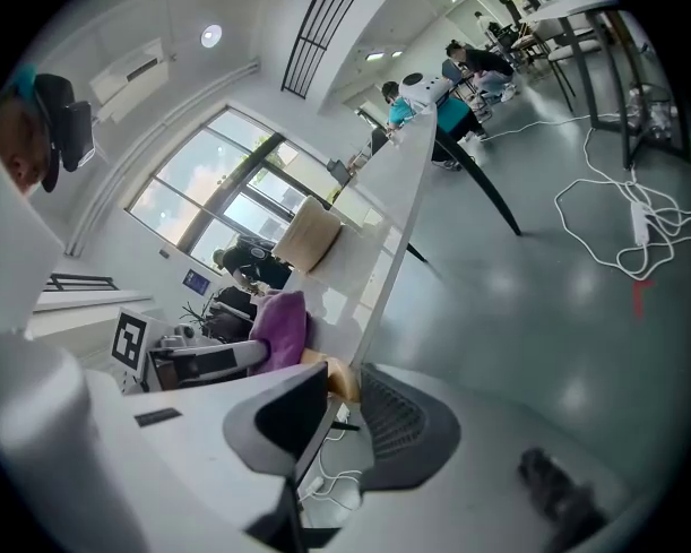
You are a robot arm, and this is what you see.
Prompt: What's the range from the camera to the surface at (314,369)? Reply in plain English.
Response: It's 0.093m away.

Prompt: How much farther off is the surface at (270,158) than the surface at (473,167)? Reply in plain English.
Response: By about 2.942m.

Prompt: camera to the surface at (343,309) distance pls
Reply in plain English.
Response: Looks like 0.174m.

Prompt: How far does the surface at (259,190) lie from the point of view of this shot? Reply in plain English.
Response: I'd estimate 3.292m.

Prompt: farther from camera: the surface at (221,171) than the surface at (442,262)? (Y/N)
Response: Y

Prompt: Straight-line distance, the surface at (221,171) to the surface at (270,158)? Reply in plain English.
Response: The distance is about 1.174m.

